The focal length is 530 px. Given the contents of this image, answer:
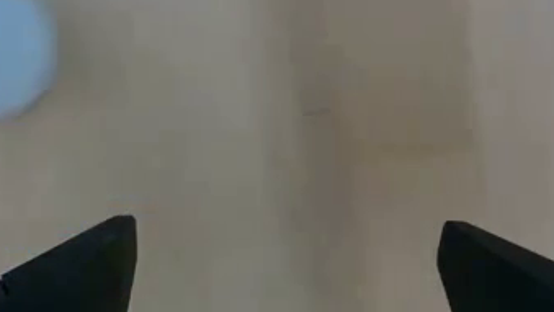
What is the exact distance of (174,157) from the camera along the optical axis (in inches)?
4.99

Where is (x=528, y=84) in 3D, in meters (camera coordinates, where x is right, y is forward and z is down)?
(0.077, 0.166, -0.022)

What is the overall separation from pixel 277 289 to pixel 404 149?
6.6 centimetres

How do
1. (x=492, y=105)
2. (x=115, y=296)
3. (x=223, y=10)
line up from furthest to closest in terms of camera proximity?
(x=492, y=105)
(x=223, y=10)
(x=115, y=296)

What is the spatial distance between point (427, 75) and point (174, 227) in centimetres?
9.1

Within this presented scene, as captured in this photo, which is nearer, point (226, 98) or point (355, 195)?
point (226, 98)

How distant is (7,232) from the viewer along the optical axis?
5.10 inches

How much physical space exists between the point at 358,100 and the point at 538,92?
5.4 cm

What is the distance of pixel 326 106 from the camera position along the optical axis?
16.9 cm

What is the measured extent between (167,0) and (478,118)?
102 mm

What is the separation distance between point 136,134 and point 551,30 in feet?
0.42

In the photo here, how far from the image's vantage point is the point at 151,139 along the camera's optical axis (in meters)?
0.13

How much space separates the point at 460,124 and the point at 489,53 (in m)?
0.02

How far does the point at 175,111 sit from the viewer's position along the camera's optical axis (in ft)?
0.41

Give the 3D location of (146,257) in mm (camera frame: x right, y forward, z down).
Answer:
(-33, 130, 25)

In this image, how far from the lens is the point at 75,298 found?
0.08 meters

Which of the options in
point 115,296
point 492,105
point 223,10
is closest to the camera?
point 115,296

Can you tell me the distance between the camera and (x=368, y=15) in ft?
0.54

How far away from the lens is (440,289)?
17.4 centimetres

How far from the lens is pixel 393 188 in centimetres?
17.1

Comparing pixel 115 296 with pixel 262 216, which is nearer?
pixel 115 296

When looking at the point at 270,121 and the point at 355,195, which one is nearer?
the point at 270,121

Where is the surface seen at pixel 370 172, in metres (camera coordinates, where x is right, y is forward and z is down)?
(0.029, 0.170, 0.005)
